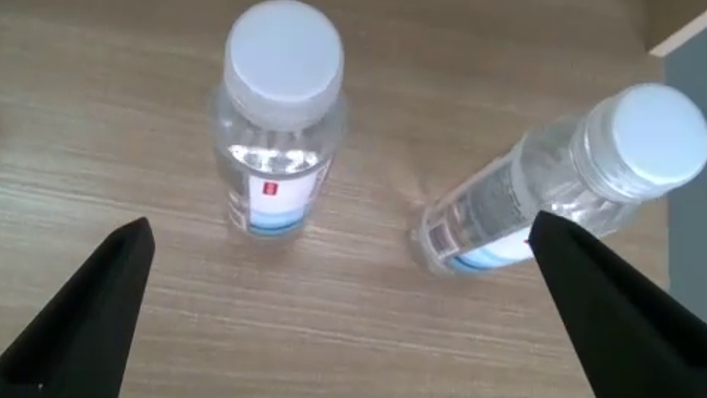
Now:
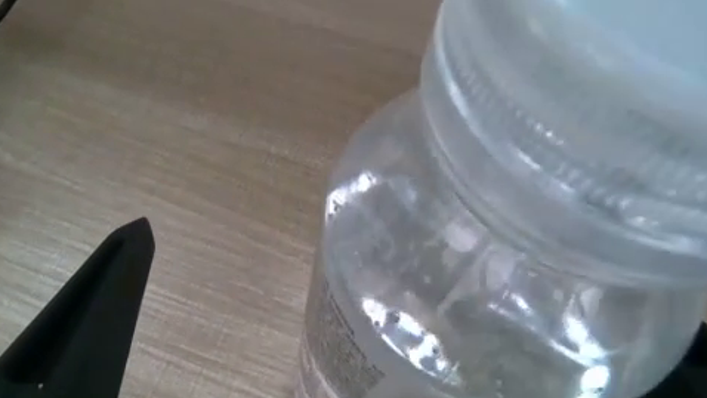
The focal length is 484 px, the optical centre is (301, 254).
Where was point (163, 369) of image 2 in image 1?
[145, 216]
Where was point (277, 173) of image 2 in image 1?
[187, 71]
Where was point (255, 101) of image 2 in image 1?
[158, 14]
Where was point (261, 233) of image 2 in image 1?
[185, 116]
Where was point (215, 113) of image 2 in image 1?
[130, 30]
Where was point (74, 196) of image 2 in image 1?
[48, 113]
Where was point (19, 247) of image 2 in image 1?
[24, 157]
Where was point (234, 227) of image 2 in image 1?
[166, 115]
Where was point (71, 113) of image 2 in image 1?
[21, 48]
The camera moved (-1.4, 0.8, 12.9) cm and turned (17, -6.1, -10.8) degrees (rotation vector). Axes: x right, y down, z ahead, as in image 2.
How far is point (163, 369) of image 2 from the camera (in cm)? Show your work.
Same point in image 1: (145, 216)
Lens distortion: small
Corrected for the turn = (145, 216) rotated by (-17, 6.1, 10.8) degrees = (195, 336)
Disparity in y = 336 - 369 = -33 px
Pixels from centre = 336 - 254 = 82 px
Depth = (focal length · move down - pixels from centre · move ahead) / disparity = (484 · 0.8 - 82 · 12.9) / (-33) = (387.2 - 1057.8) / (-33) = -670.6 / (-33) = 20.3 cm
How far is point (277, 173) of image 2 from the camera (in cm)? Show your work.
Same point in image 1: (187, 71)
Lens distortion: small
Corrected for the turn = (187, 71) rotated by (-17, 6.1, 10.8) degrees = (266, 212)
Disparity in y = 212 - 173 = 39 px
Pixels from centre = 212 - 254 = -42 px
Depth = (focal length · move down - pixels from centre · move ahead) / disparity = (484 · 0.8 - (-42) · 12.9) / 39 = (387.2 - (-541.8)) / 39 = 929 / 39 = 23.8 cm
